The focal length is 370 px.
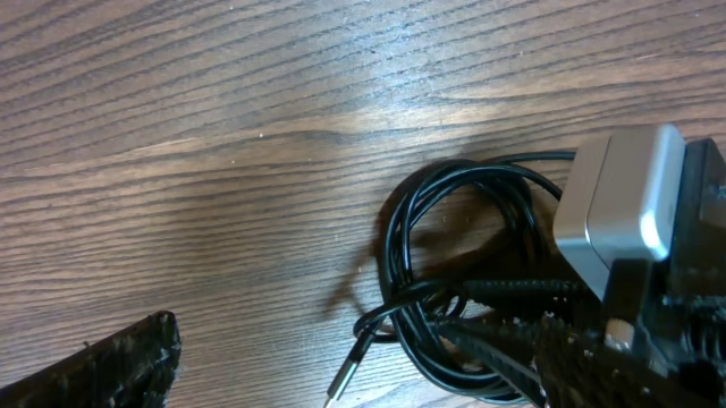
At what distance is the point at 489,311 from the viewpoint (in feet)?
0.677

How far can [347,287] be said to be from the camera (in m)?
0.205

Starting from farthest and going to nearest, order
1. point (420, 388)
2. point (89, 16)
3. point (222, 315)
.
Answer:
point (420, 388) → point (222, 315) → point (89, 16)

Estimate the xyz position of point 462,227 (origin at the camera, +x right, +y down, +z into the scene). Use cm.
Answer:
(5.4, 1.2, 20.3)

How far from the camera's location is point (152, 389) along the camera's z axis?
0.084 meters

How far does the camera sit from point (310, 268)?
0.659 ft

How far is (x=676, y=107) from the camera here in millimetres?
198

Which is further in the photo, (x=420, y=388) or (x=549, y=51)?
(x=420, y=388)

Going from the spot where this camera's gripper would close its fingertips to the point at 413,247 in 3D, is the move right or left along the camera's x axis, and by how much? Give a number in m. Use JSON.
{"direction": "right", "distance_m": 0.028}

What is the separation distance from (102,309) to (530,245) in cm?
23.5

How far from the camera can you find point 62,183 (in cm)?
17.9

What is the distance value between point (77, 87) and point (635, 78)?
0.278 m

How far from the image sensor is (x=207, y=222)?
0.190 m

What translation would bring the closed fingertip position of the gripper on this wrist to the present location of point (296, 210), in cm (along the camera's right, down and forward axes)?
(-3.4, -3.1, 9.8)

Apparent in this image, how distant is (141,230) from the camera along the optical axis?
0.617 feet

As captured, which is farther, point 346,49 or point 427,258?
point 427,258

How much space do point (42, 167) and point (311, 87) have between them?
0.446 feet

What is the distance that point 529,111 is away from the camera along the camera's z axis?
19.2 cm

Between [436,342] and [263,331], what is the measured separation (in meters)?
0.096

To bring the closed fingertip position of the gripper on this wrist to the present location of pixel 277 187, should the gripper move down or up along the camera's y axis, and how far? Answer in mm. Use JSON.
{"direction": "up", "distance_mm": 42}

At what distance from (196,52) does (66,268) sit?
0.427ft

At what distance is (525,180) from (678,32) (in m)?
0.107

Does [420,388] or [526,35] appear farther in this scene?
[420,388]

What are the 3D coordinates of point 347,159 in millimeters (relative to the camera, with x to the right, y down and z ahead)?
(-8, -23, 189)

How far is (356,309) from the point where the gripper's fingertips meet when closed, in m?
0.117

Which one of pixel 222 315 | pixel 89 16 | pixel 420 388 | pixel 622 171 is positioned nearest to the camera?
pixel 622 171

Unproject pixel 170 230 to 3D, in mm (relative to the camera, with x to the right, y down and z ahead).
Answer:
(-100, 13, 189)
